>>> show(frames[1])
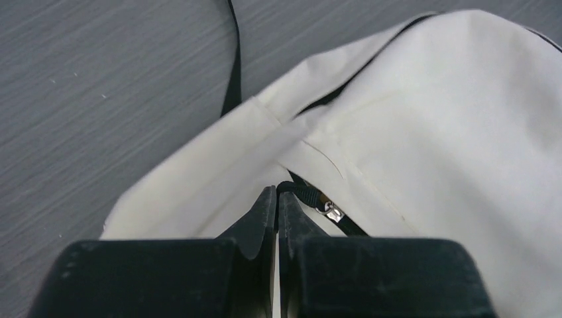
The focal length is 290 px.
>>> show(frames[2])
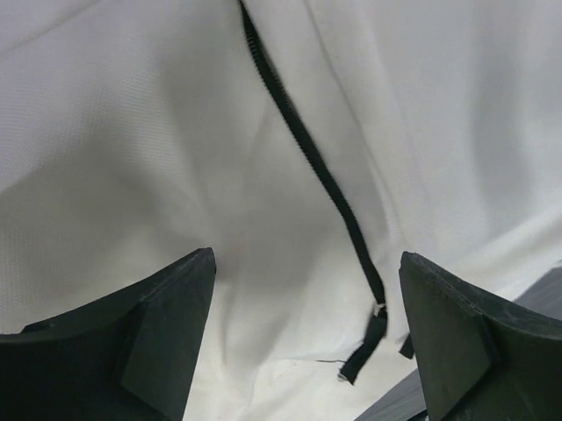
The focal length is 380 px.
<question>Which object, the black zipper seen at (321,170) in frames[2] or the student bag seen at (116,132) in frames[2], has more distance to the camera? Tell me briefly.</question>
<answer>The black zipper is further.</answer>
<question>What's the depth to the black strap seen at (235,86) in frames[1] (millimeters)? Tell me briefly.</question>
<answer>The black strap seen at (235,86) in frames[1] sits about 292mm away.</answer>
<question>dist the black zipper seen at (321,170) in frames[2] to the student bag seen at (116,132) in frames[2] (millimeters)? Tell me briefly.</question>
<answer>About 77mm apart.</answer>
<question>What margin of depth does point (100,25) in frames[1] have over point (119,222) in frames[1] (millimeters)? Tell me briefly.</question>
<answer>65mm behind.</answer>
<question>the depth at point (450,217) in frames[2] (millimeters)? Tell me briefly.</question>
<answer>Close to 188mm.</answer>
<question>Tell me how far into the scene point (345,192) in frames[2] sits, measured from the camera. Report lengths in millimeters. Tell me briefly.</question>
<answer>Estimated at 162mm.</answer>
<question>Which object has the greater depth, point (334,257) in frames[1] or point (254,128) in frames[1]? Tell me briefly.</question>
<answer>Point (254,128) in frames[1] is deeper.</answer>
